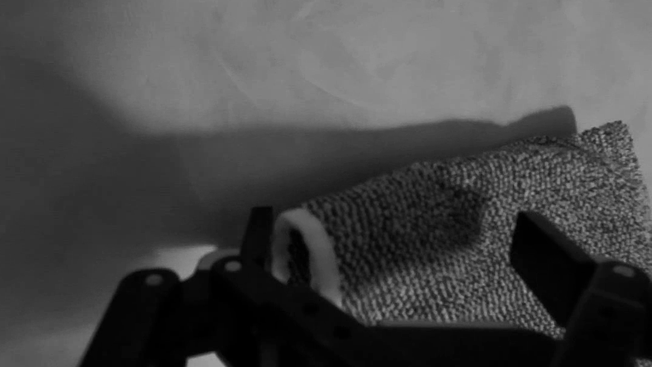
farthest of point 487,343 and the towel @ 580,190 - the towel @ 580,190
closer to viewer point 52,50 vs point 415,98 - point 52,50
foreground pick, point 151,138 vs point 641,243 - point 151,138
